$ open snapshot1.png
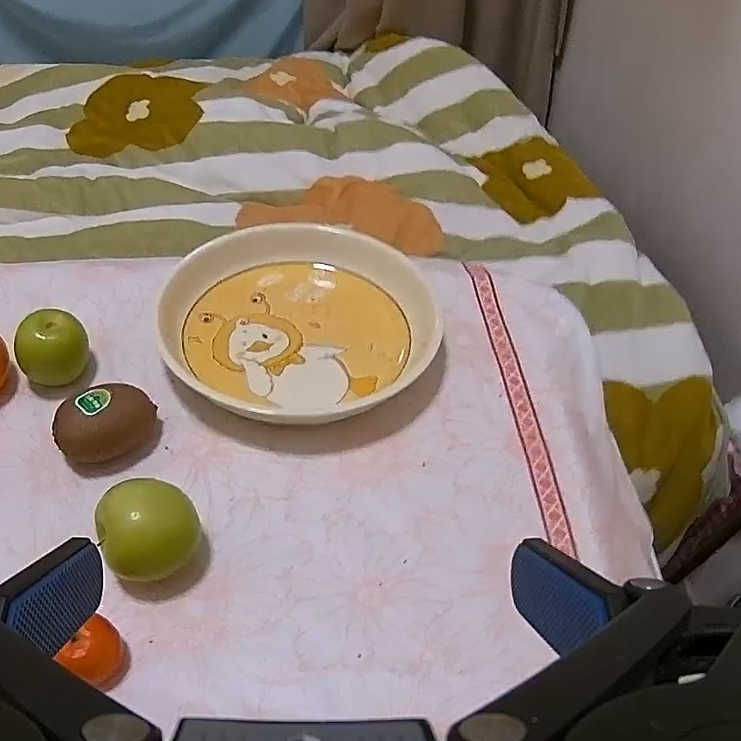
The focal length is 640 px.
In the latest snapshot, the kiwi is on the left.
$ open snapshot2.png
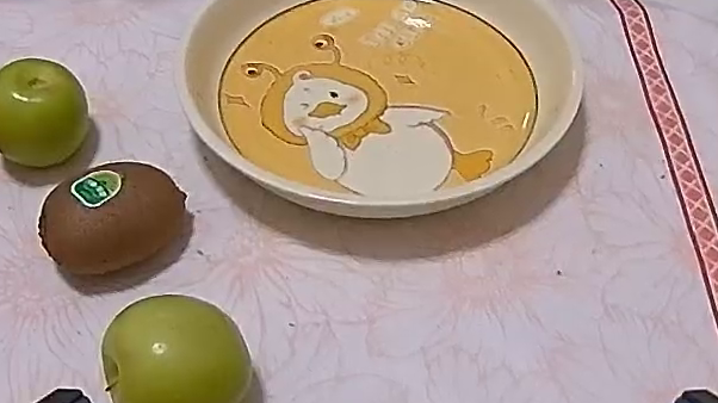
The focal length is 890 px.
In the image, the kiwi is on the left.
